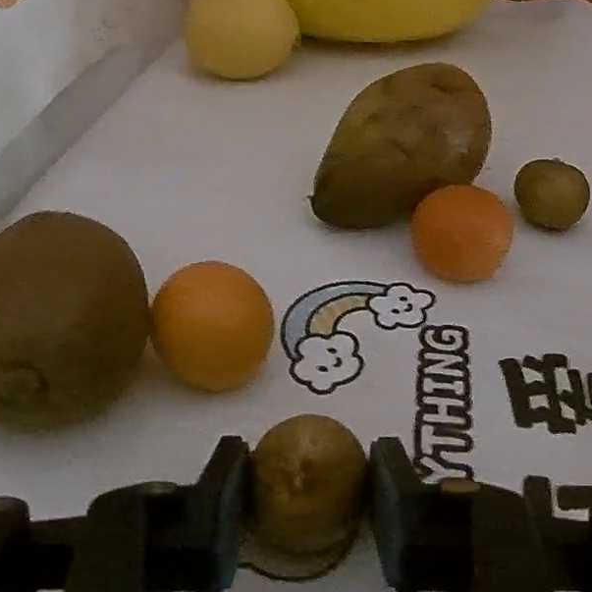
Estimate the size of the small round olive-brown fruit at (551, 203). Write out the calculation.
Actual size ~ 2.6 cm
Edge pixels: (551, 159), (551, 230)
Size in the image = 230 - 159 = 71 px
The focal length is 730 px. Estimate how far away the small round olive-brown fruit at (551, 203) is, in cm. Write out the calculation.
Distance from the camera = focal length * actual size / size in the image = 730 * 2.6 / 71 = 26.7 cm
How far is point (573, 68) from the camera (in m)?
0.410
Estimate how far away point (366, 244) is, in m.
0.257
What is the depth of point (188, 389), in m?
0.198
